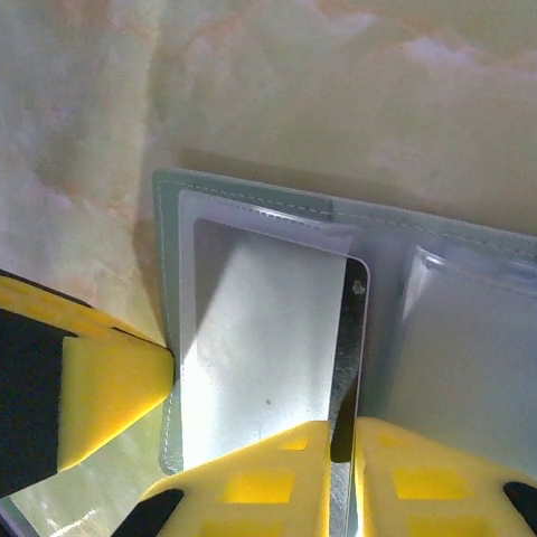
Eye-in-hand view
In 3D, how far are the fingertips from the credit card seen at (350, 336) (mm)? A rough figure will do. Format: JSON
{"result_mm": 22}
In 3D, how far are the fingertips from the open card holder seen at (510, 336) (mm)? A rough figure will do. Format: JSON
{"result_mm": 41}
